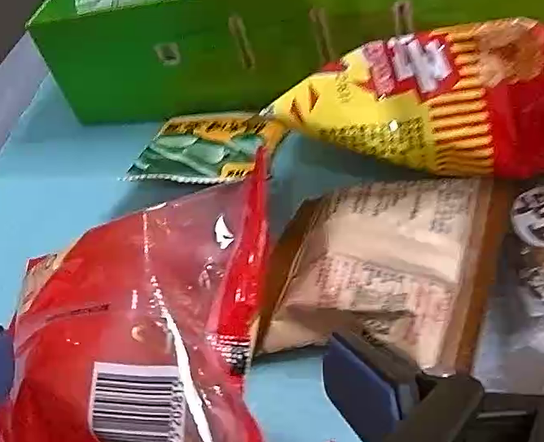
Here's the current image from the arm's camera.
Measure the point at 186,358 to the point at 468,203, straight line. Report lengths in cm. 11.7 cm
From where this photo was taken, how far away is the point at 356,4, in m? 0.235 m
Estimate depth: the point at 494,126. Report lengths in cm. 19.1 cm
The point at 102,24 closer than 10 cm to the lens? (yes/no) no
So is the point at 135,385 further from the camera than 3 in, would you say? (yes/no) yes
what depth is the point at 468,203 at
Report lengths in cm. 19.8 cm
